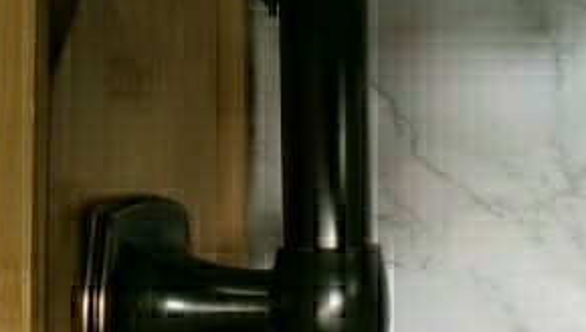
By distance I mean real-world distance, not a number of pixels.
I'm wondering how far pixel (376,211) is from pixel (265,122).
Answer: 54 mm
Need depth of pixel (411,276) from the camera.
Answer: 226 mm
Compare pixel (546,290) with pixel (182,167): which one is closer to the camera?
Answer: Pixel (182,167)
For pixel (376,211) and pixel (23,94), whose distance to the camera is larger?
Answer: Pixel (376,211)
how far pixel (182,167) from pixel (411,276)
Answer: 94 mm
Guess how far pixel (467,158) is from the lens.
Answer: 222 mm
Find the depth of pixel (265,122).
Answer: 239 mm
